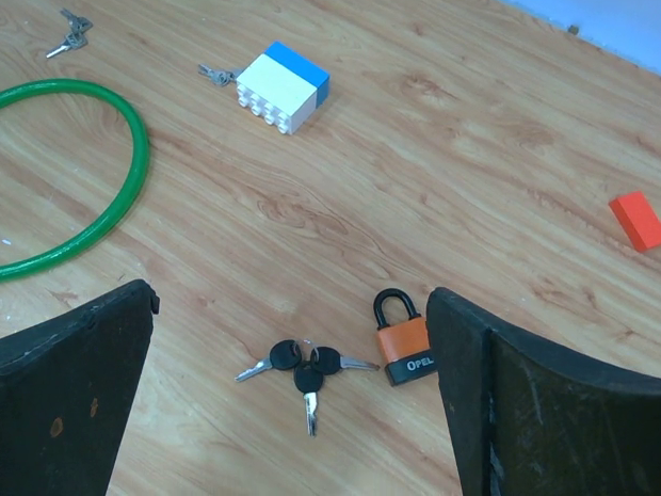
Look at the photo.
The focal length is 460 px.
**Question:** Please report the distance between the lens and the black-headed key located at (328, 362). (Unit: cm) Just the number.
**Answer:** 35.1

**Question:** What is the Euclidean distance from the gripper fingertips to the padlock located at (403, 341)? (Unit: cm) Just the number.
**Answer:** 22.1

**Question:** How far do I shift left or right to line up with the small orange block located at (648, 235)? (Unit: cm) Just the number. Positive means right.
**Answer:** 30.1

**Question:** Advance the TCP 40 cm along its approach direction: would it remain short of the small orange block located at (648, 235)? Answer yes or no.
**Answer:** no

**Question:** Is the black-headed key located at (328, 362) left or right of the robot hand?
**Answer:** right

